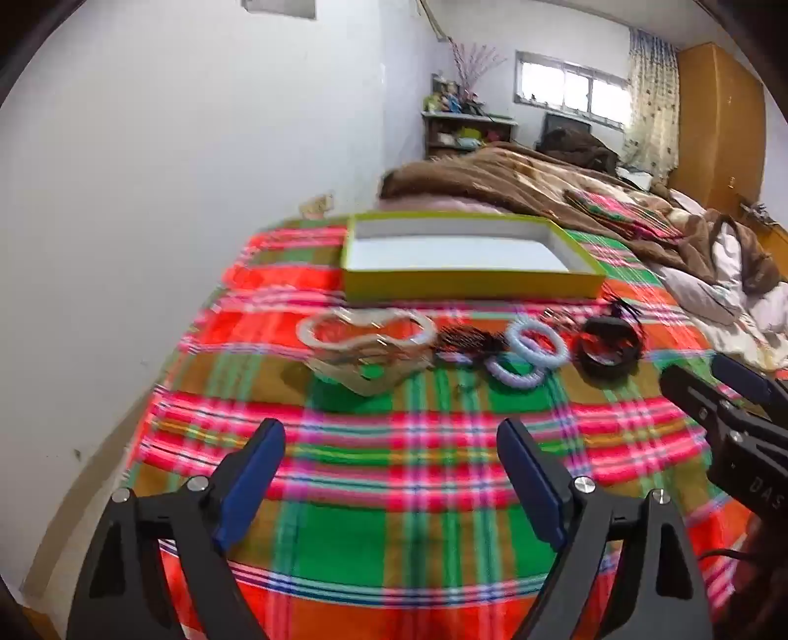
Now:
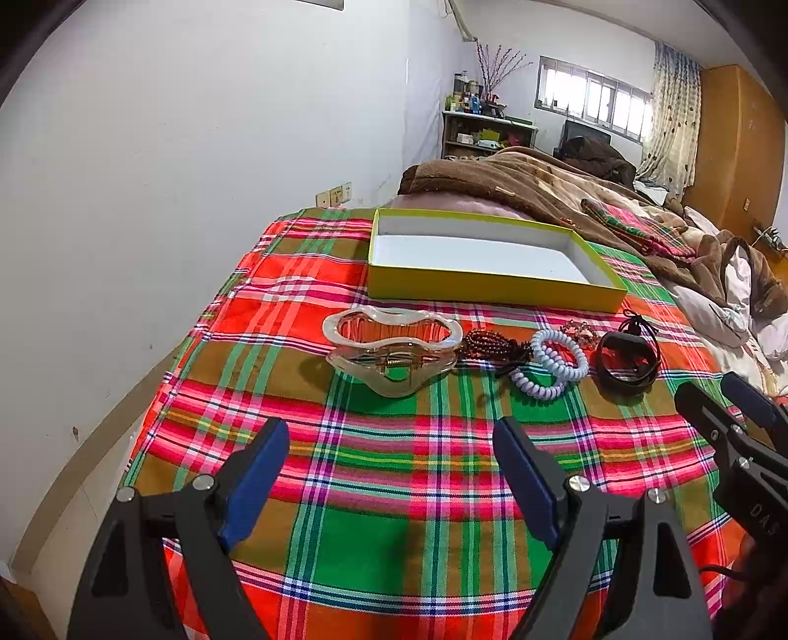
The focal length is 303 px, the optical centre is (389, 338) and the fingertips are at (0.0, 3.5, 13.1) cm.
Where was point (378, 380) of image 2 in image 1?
[355, 379]
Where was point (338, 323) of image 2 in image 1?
[315, 328]
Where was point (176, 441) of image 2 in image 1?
[168, 449]
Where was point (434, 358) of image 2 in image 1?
[408, 354]
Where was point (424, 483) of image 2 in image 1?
[402, 476]
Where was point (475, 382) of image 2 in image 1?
[451, 376]
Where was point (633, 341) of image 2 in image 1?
[616, 325]
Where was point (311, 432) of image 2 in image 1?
[292, 433]
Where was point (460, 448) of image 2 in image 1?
[437, 441]
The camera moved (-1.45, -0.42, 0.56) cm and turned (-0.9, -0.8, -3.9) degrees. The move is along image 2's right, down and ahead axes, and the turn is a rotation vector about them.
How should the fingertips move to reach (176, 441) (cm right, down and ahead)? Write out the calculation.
Same point in image 1: (168, 449)
Lens distortion: too large to triangulate
Depth by eye ≈ 15.2 cm
Right of the camera ≈ -13.7 cm
Down from the camera ≈ 6.7 cm
Offset = (right, down, depth) - fingertips = (-13.7, 6.7, 15.2) - (0.0, 3.5, 13.1) = (-13.7, 3.2, 2.1) cm
Is that point where the fingertips would close? no
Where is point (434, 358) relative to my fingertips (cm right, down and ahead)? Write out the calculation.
Same point in image 1: (408, 354)
Lens distortion: small
Without the rotation = (408, 354) rotated by (0.9, 0.8, 3.9) degrees = (411, 351)
Disparity in x = 411 - 434 = -23 px
Pixels from centre = 411 - 389 = 22 px
Depth = (focal length * move right - pixels from centre * move ahead) / disparity = (303 * (-1.45) - 22 * 0.56) / (-23) = (-439.35 - 12.32) / (-23) = -451.67 / (-23) = 19.6 cm
Right of the camera = (x - centre x) * depth / focal length = (434 - 389) * 19.6 / 303 = 2.9 cm
Down from the camera = (y - centre y) * depth / focal length = (358 - 338) * 19.6 / 303 = 1.3 cm
Offset = (right, down, depth) - fingertips = (2.9, 1.3, 19.6) - (0.0, 3.5, 13.1) = (2.9, -2.2, 6.5) cm
Is that point where the fingertips would close? no
